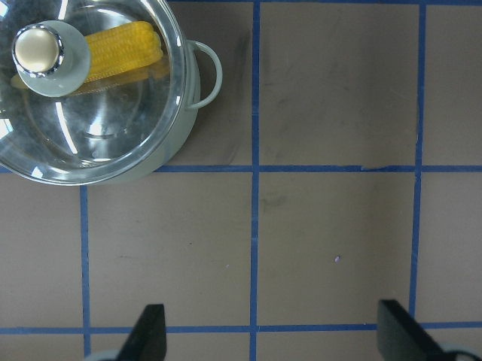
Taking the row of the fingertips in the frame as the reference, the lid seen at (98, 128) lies above it.
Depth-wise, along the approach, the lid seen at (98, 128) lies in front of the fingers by 0.243 meters.
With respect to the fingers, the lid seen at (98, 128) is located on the left.
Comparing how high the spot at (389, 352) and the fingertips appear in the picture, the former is lower.
